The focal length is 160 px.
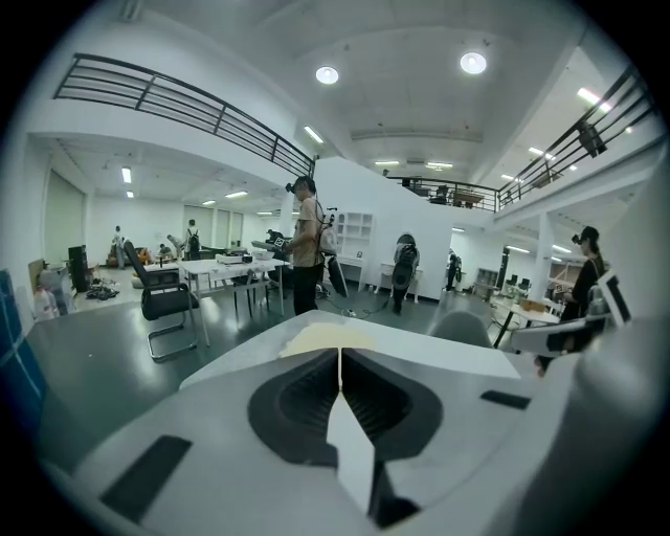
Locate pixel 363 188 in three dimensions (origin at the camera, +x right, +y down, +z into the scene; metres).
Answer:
(0.666, -2.080, 3.877)

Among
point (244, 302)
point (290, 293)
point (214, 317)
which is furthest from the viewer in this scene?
point (290, 293)

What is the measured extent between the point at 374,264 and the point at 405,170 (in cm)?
641.0

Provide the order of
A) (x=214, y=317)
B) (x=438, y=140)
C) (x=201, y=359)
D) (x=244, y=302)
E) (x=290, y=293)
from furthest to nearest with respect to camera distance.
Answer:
(x=438, y=140) > (x=290, y=293) > (x=244, y=302) > (x=214, y=317) > (x=201, y=359)

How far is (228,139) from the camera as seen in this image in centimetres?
229.1

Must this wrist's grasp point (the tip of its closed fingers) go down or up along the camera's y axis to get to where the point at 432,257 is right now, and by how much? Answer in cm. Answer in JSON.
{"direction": "up", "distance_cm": 31.3}

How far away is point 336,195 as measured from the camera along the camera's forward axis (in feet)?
13.72

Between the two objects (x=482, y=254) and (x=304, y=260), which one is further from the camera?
(x=482, y=254)

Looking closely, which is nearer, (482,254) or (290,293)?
(290,293)

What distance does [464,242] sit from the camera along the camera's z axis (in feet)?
15.79

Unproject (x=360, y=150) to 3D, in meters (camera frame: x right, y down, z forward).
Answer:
(1.113, -5.915, 6.825)

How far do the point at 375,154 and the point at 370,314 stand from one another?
8.00 m

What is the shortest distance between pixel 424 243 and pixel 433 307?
1.49 m

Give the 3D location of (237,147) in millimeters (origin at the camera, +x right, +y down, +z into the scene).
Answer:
(-2054, -2459, 2417)

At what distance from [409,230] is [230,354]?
3.95 meters

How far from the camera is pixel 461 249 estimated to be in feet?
16.04

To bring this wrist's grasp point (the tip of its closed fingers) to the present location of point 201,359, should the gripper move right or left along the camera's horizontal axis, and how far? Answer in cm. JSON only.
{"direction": "left", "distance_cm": 121.0}

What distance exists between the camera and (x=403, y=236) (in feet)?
11.86

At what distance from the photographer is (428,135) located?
465.9 cm

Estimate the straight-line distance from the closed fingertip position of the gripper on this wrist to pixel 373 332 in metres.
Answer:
0.57

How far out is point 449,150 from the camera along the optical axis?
16.582ft

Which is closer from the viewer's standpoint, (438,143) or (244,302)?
(244,302)

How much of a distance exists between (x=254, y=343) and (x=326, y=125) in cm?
697.5

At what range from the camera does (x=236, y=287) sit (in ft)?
5.77

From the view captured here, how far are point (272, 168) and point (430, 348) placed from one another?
436.1cm

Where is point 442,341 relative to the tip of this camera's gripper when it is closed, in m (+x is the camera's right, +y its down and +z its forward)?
(0.429, 0.258, 0.451)

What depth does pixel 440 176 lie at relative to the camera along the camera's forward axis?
667.5 cm
